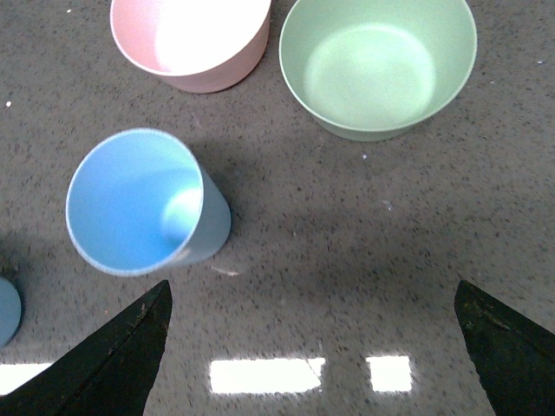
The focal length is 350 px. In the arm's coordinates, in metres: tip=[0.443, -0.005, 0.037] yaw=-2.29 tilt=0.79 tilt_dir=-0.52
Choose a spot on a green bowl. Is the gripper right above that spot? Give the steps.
Green bowl: pixel (373, 67)
Going straight down, the gripper lands at: (327, 295)
Error right in the picture ≈ 0.035 m
Error up in the picture ≈ 0.159 m
Picture right, in the arm's axes = (cos(yaw), sin(yaw)) = (cos(-2.29), sin(-2.29)) = (-0.659, -0.752)
Picture up, in the arm's axes = (-sin(yaw), cos(yaw)) = (0.752, -0.659)
Move = error right × picture right + error up × picture up = 0.035 × (-0.659, -0.752) + 0.159 × (0.752, -0.659) = (0.097, -0.131) m
Target = tip + move = (0.443, -0.005) + (0.097, -0.131) = (0.540, -0.136) m
Distance to move = √(0.097² + (-0.131)²) = 0.163 m
Lined up (within 0.02 m)? 0.163 ≥ 0.02, so no
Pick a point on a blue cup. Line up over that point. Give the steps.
Blue cup: pixel (147, 211)
Going straight down, the gripper lands at: (327, 295)
Error right in the picture ≈ -0.116 m
Error up in the picture ≈ 0.052 m
Picture right, in the arm's axes = (cos(yaw), sin(yaw)) = (cos(-2.29), sin(-2.29)) = (-0.659, -0.752)
Picture up, in the arm's axes = (-sin(yaw), cos(yaw)) = (0.752, -0.659)
Move = error right × picture right + error up × picture up = -0.116 × (-0.659, -0.752) + 0.052 × (0.752, -0.659) = (0.116, 0.053) m
Target = tip + move = (0.443, -0.005) + (0.116, 0.053) = (0.559, 0.048) m
Distance to move = √(0.116² + 0.053²) = 0.128 m
Lined up already (within 0.02 m)? 0.128 ≥ 0.02, so no
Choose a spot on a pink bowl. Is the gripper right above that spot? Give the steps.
Pink bowl: pixel (201, 45)
Going straight down, the gripper lands at: (327, 295)
Error right in the picture ≈ -0.094 m
Error up in the picture ≈ 0.191 m
Picture right, in the arm's axes = (cos(yaw), sin(yaw)) = (cos(-2.29), sin(-2.29)) = (-0.659, -0.752)
Picture up, in the arm's axes = (-sin(yaw), cos(yaw)) = (0.752, -0.659)
Move = error right × picture right + error up × picture up = -0.094 × (-0.659, -0.752) + 0.191 × (0.752, -0.659) = (0.206, -0.055) m
Target = tip + move = (0.443, -0.005) + (0.206, -0.055) = (0.649, -0.060) m
Distance to move = √(0.206² + (-0.055)²) = 0.213 m
Lined up (within 0.02 m)? 0.213 ≥ 0.02, so no
